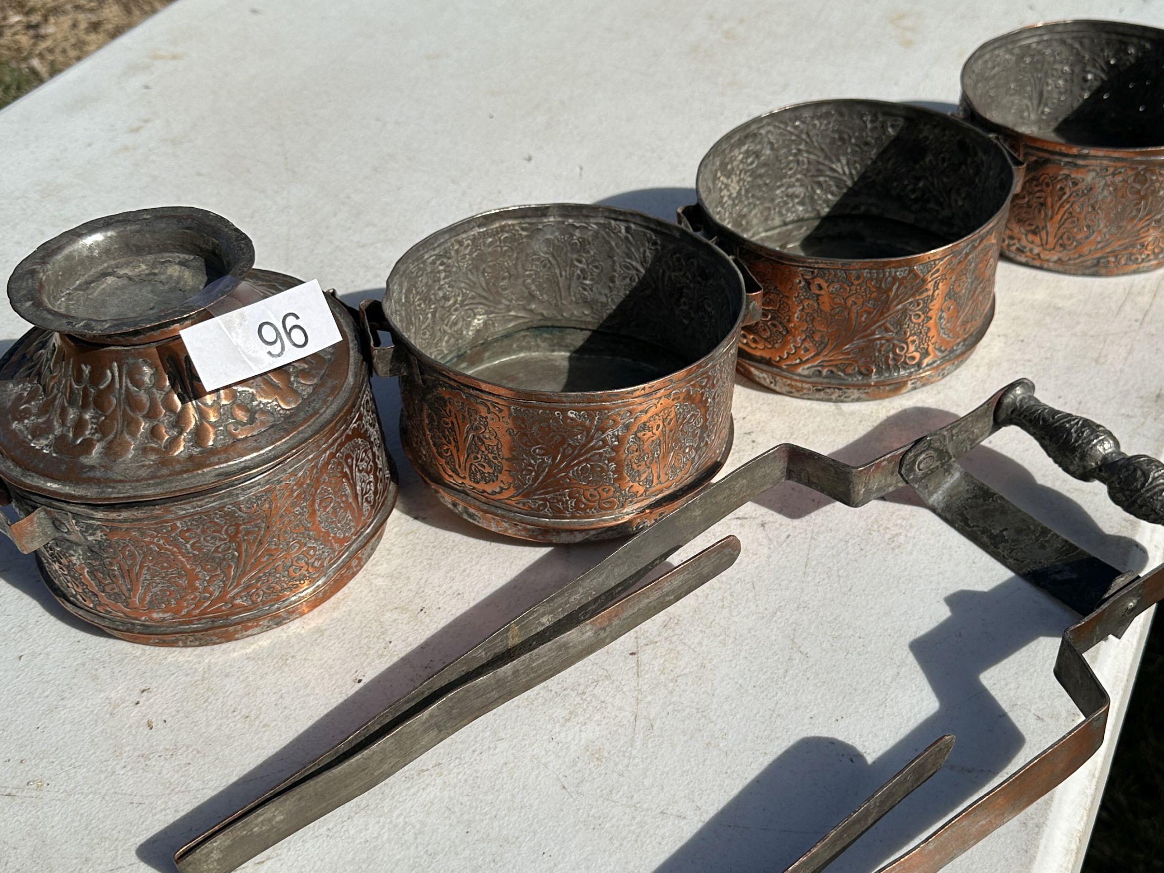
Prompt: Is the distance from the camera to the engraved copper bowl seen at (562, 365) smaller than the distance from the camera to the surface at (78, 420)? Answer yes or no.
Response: no

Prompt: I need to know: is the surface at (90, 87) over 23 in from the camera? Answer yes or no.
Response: yes

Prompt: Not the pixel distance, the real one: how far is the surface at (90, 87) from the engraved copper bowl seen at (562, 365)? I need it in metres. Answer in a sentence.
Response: Going straight from the surface at (90, 87) to the engraved copper bowl seen at (562, 365) covers 0.45 m.

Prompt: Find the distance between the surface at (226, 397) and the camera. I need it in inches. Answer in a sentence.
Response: The surface at (226, 397) is at a depth of 35 in.

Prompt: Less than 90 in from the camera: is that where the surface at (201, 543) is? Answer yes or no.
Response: yes

